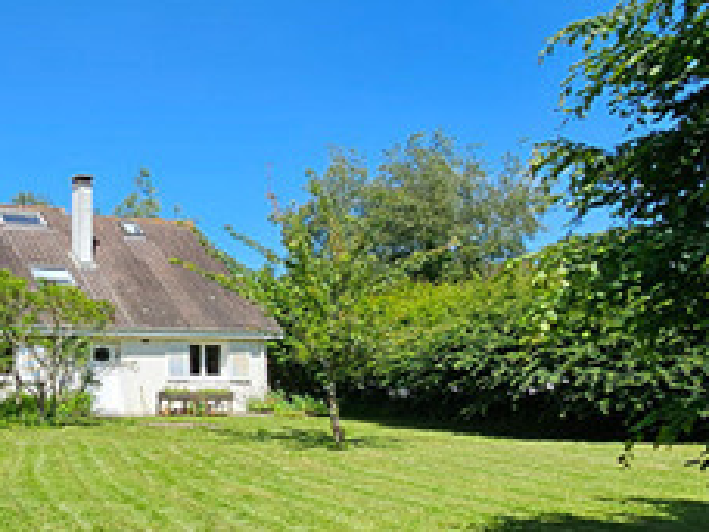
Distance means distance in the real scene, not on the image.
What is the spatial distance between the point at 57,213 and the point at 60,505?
19.4 meters

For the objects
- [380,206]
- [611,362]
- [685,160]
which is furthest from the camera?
[380,206]

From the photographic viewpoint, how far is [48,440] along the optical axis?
44.6ft

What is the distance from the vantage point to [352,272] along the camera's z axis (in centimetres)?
1581

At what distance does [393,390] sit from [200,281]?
656 centimetres

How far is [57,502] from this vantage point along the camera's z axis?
7829mm

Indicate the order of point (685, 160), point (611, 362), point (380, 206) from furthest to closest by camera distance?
point (380, 206)
point (611, 362)
point (685, 160)

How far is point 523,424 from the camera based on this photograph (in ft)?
68.3

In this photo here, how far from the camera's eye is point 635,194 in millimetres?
6677

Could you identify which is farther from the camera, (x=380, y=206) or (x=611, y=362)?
(x=380, y=206)

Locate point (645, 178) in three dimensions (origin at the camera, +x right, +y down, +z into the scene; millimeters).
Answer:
(1663, -533, 6518)

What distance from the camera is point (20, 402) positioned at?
52.2 ft

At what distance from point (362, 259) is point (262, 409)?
955 cm

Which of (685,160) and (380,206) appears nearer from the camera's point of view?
(685,160)

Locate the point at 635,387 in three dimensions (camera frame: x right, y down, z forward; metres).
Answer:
(4.76, 2.42, 18.74)

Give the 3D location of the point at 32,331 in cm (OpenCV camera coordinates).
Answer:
(-671, 133, 1624)

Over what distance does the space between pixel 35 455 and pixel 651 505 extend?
25.0ft

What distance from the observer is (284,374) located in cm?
2787

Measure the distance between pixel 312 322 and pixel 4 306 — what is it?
6225mm

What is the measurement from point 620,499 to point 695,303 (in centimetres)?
565

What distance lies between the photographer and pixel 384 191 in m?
42.9

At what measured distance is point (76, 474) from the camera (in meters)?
9.84
